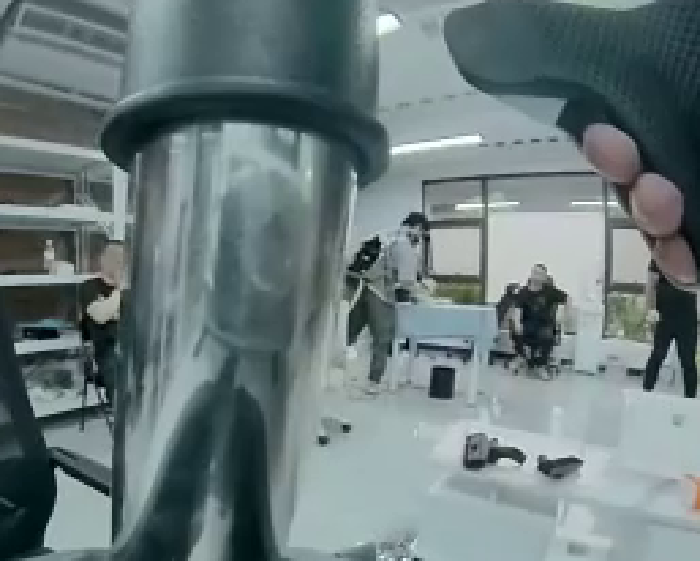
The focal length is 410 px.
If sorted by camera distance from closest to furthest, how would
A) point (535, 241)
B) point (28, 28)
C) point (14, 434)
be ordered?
point (14, 434) < point (28, 28) < point (535, 241)

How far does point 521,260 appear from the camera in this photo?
6534mm

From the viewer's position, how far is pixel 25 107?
252.5cm

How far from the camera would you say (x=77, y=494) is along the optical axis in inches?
60.31

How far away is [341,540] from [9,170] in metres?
3.246

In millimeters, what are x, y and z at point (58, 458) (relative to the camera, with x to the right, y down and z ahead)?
(-497, 315, 556)

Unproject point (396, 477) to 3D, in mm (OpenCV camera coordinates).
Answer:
(305, 1056, 2209)

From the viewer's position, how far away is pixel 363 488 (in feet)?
6.657

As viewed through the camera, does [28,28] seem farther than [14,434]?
Yes

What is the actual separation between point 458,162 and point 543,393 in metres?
3.720

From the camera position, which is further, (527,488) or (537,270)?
(537,270)

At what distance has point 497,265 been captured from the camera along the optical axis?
6.652m

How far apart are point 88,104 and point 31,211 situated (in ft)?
5.009

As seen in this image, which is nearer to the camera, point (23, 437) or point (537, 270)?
point (23, 437)

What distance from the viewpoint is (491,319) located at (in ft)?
12.604

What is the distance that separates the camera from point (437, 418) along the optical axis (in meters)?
3.379

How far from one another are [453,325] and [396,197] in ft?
11.957

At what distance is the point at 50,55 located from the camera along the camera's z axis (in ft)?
7.530

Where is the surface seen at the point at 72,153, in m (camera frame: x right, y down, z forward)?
(-1.749, -0.934, 2.317)

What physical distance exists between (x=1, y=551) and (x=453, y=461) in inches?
54.04

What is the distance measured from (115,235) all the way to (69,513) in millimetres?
1963

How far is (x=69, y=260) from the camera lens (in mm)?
2792

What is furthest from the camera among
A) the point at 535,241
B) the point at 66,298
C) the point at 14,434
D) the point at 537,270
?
the point at 535,241
